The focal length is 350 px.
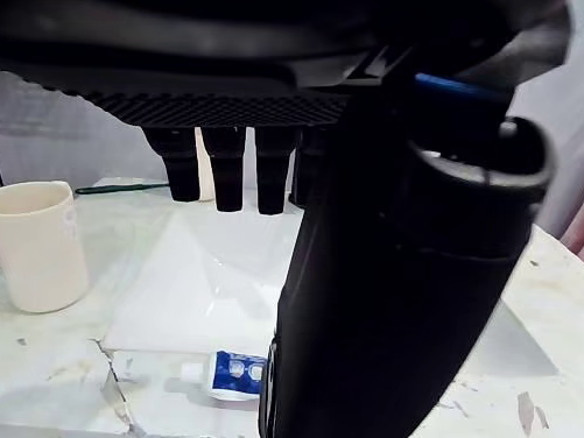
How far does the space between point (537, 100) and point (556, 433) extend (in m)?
0.56

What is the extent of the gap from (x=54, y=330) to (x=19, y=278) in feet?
0.20

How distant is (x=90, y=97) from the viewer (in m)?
0.06

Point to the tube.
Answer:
(231, 374)

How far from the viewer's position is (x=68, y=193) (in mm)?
346

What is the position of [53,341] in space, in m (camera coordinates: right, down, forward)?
(-0.226, 0.116, 0.317)

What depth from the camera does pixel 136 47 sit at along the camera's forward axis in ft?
0.16

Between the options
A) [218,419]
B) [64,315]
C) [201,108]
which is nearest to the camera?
[201,108]

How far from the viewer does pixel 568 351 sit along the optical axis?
0.39 metres

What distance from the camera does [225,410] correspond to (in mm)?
276

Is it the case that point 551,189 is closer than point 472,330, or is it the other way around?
point 472,330

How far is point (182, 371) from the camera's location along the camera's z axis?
30.4 cm

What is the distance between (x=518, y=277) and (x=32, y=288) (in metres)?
0.61

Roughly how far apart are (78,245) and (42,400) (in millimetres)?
150

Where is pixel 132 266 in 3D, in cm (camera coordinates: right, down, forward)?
(-20.8, 6.2, 44.5)

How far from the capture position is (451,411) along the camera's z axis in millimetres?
311

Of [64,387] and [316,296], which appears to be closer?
[316,296]

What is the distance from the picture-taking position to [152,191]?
2.179 ft
